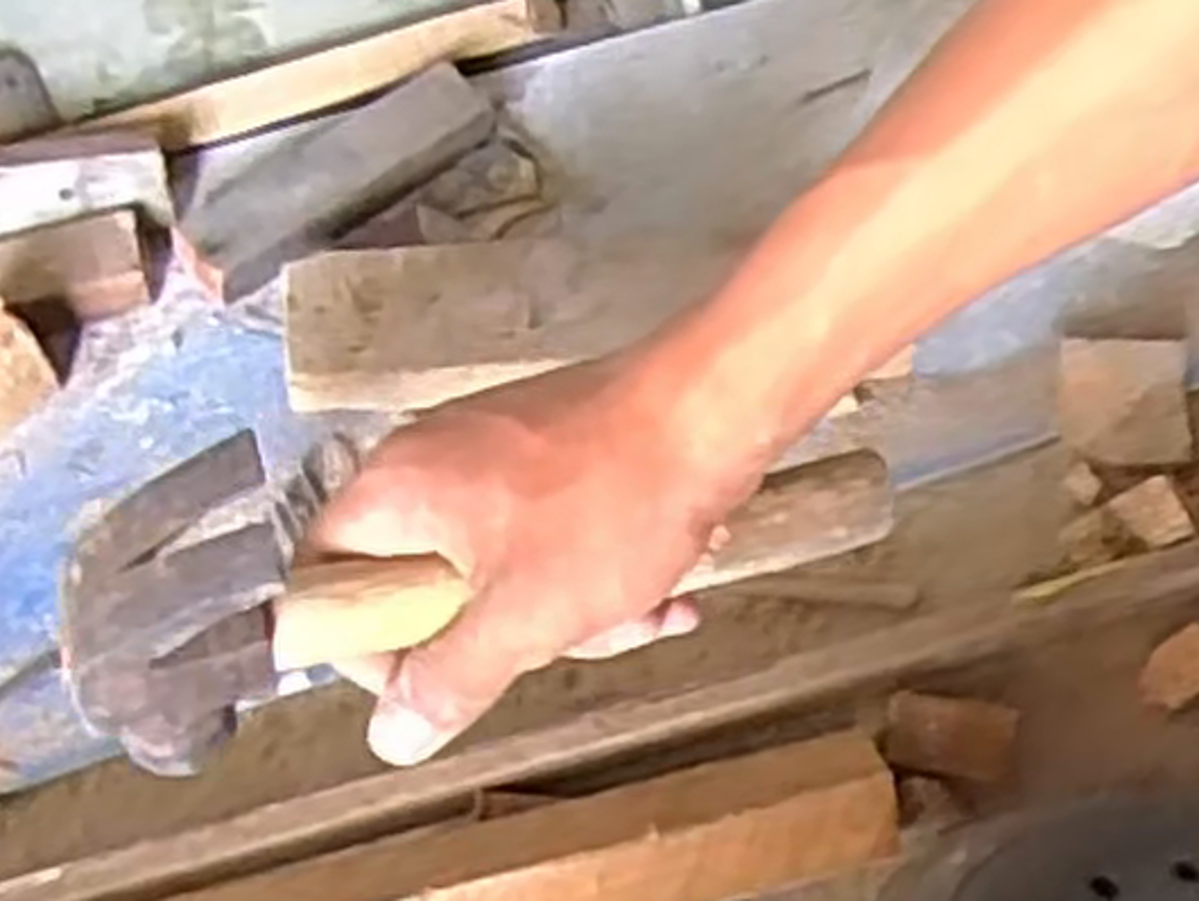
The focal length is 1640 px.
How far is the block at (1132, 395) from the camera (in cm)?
57.5
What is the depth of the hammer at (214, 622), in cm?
41.5
